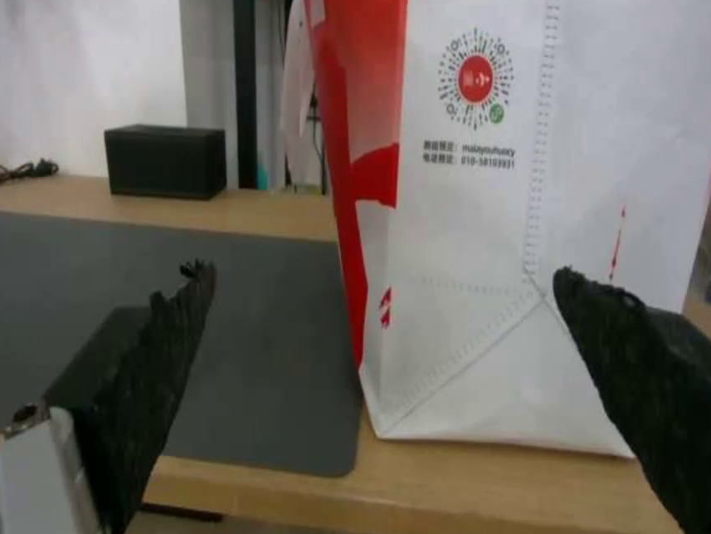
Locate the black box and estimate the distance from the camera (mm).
165,162, 780 mm
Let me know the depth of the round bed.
No round bed in view
